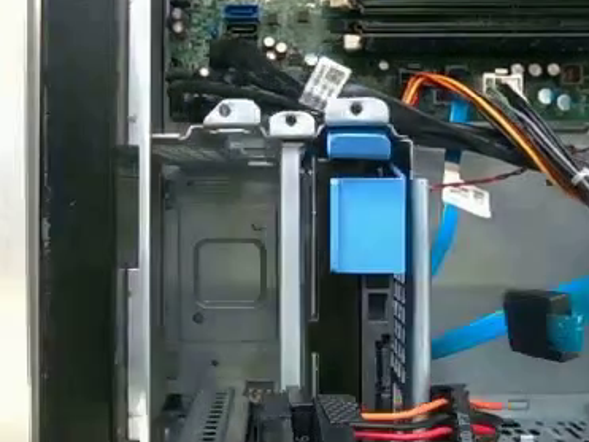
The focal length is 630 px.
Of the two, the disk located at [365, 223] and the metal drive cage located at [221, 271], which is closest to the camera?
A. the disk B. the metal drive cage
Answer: A. the disk
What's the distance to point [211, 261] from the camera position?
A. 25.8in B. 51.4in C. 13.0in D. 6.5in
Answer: C. 13.0in
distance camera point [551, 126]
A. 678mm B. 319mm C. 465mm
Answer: B. 319mm
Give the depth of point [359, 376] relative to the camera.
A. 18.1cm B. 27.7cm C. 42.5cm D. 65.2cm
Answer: A. 18.1cm
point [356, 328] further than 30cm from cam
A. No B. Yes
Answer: A. No
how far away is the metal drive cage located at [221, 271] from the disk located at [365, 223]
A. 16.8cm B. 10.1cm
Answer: A. 16.8cm
